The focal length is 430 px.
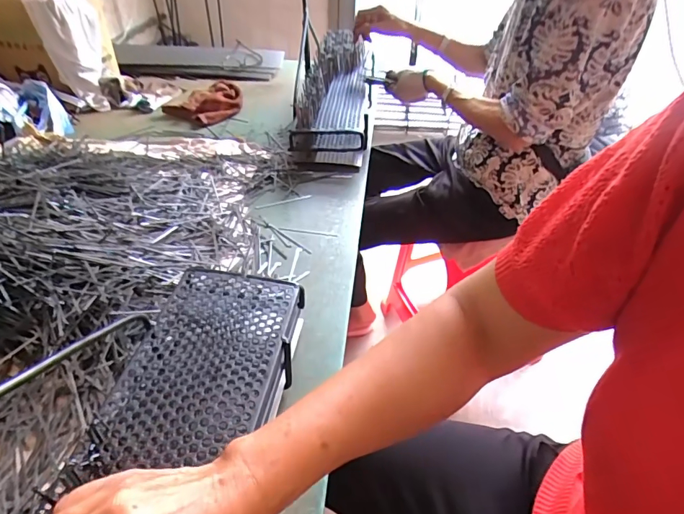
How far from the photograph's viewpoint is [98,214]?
0.70 m

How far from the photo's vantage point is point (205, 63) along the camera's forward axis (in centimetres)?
141.2

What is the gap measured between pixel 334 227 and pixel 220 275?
0.28 metres

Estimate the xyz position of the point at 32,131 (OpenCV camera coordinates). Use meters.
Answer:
(-0.719, -0.292, 0.984)

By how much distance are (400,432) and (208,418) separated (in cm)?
17.2

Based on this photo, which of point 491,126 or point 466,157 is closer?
point 491,126

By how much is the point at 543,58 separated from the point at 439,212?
1.103 ft

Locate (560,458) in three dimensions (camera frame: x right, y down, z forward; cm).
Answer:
(21.8, 20.1, 44.3)

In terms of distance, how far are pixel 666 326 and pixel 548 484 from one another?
256 mm

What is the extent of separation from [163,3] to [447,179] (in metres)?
1.89

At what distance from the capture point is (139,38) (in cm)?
205.8

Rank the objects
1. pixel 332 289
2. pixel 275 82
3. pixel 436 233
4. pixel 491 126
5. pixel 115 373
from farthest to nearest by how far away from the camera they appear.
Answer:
pixel 275 82 > pixel 436 233 > pixel 491 126 > pixel 332 289 > pixel 115 373

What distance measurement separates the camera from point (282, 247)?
28.19 inches

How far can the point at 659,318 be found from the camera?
245mm

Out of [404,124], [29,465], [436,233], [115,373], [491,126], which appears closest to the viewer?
[29,465]

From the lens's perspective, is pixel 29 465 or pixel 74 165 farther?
pixel 74 165

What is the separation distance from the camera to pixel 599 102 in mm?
795

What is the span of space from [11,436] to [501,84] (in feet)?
3.06

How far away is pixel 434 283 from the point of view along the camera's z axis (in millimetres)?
1505

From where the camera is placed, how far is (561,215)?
29.1 centimetres

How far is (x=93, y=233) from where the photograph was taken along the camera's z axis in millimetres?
643

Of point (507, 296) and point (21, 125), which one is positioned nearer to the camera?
point (507, 296)

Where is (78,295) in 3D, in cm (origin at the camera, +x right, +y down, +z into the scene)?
(-33.6, 4.9, 54.2)
